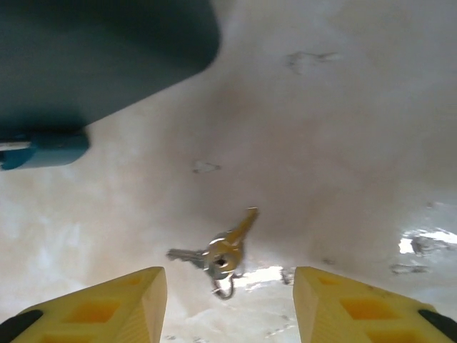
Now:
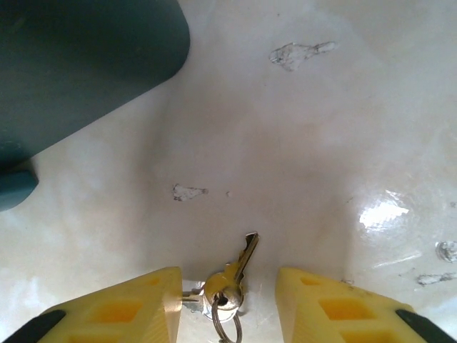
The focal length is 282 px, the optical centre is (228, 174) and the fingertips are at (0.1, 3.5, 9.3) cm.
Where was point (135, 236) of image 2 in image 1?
[159, 197]
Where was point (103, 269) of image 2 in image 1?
[133, 222]
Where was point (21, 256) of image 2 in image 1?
[71, 204]
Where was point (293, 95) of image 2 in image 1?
[299, 95]
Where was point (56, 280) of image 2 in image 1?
[94, 227]
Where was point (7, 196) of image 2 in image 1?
[67, 152]
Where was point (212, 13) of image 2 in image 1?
[239, 22]
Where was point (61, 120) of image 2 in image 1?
[115, 96]
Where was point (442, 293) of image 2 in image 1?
[413, 283]
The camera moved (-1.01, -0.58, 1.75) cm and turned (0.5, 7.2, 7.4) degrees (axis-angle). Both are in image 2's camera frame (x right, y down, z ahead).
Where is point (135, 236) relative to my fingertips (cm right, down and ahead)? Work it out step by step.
Same point in image 1: (159, 197)
Lens distortion: small
With the camera's turn undone = (159, 197) rotated by (-0.5, -7.2, -7.4) degrees = (124, 212)
Shift in y = 212 - 236 = -24 px
Pixels from centre = 212 - 174 = 38 px
Depth = (focal length · move down - pixels from centre · move ahead) / shift = (282 · (-0.58) - 38 · 1.75) / (-24) = (-163.56 - 66.5) / (-24) = -230.06 / (-24) = 9.6 cm
Right of the camera = (x - centre x) · depth / focal length = (135 - 228) · 9.6 / 282 = -3.2 cm
Down from the camera = (y - centre y) · depth / focal length = (236 - 174) · 9.6 / 282 = 2.1 cm
From the fingertips = (right, down, depth) - fingertips = (-3.2, 2.1, 9.6) - (0.1, 3.5, 9.3) = (-3.3, -1.4, 0.3) cm
Between the fingers? maybe
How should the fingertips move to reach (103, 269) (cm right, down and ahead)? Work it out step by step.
Same point in image 1: (133, 222)
Lens distortion: small
With the camera's turn undone = (133, 222) rotated by (-0.5, -7.2, -7.4) degrees = (99, 242)
Shift in y = 242 - 269 = -27 px
Pixels from centre = 242 - 174 = 68 px
Depth = (focal length · move down - pixels from centre · move ahead) / shift = (282 · (-0.58) - 68 · 1.75) / (-27) = (-163.56 - 119) / (-27) = -282.56 / (-27) = 10.5 cm
Right of the camera = (x - centre x) · depth / focal length = (103 - 228) · 10.5 / 282 = -4.7 cm
Down from the camera = (y - centre y) · depth / focal length = (269 - 174) · 10.5 / 282 = 3.5 cm
From the fingertips = (right, down, depth) - fingertips = (-4.7, 3.5, 10.5) - (0.1, 3.5, 9.3) = (-4.8, 0.0, 1.2) cm
Between the fingers? maybe
